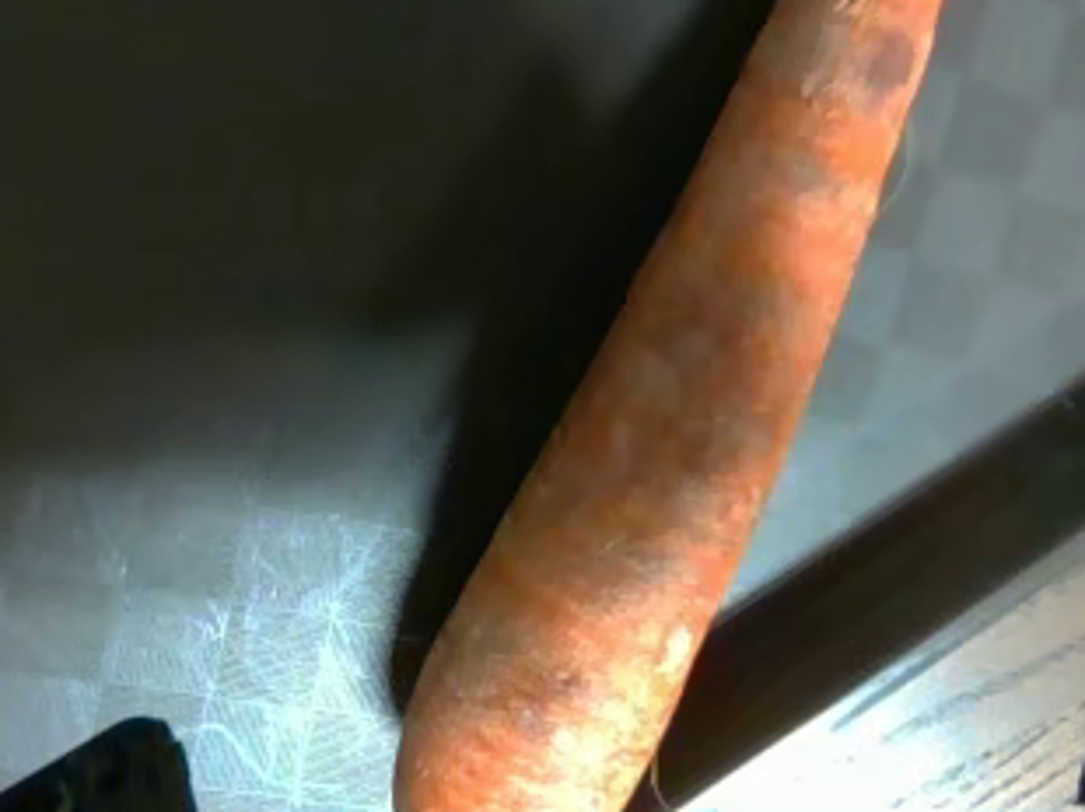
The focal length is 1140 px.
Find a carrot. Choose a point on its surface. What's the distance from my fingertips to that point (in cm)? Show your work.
Where the fingertips would meet: at (623, 778), depth ≈ 9.5 cm
Carrot: at (568, 642), depth ≈ 12.0 cm
Forward = object depth - fingertip depth = 12.0 - 9.5 = 2.5 cm
Right of the fingertips ≈ -0.6 cm
Down from the fingertips ≈ -0.6 cm
Straight-line distance = √(forward² + right² + down²) = √(2.5² + (-0.6)² + (-0.6)²) = 2.6 cm
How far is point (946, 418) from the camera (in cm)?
15.9
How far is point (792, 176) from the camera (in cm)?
12.5
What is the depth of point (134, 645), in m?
0.135
